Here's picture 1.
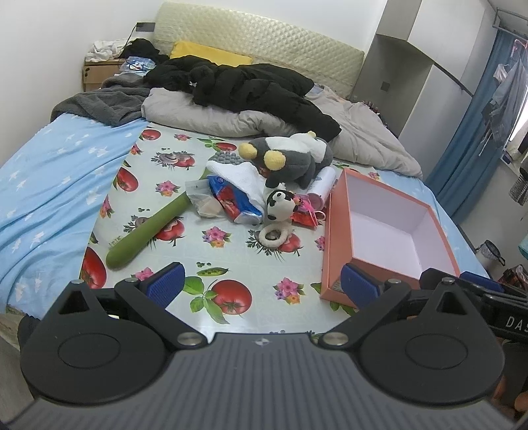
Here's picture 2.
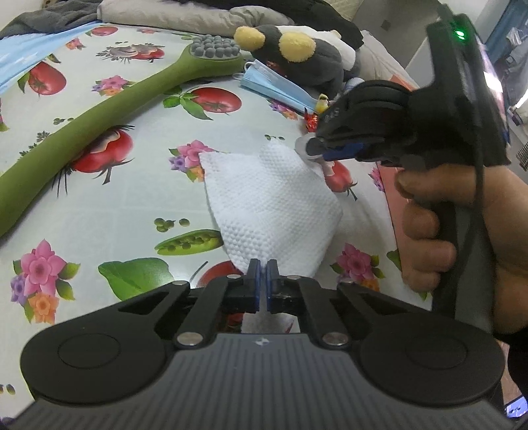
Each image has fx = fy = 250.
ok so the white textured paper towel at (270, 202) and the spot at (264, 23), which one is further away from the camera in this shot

The spot at (264, 23)

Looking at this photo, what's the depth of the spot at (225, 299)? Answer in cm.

8.9 centimeters

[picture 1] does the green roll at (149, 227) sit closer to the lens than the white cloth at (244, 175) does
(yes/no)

Yes

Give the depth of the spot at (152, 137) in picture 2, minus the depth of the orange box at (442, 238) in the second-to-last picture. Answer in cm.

-29.8 centimeters

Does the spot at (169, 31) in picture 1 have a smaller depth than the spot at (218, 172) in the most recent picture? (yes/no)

No

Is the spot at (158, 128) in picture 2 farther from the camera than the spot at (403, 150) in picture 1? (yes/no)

No

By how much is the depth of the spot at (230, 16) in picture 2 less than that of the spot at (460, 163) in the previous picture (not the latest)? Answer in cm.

148.2 centimeters

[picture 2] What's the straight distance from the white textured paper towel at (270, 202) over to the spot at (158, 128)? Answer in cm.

14.5 centimeters

